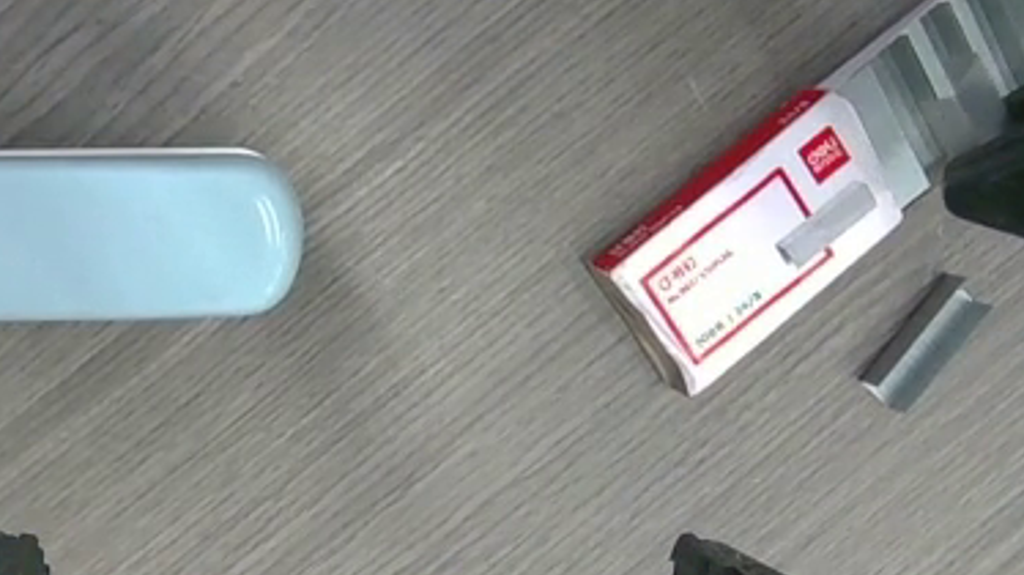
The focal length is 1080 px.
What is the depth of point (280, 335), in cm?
24.6
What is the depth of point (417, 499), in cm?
26.4
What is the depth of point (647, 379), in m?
0.269
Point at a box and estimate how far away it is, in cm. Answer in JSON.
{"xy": [699, 280], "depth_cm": 25.2}
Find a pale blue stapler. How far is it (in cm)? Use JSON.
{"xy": [20, 234], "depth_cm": 18.4}
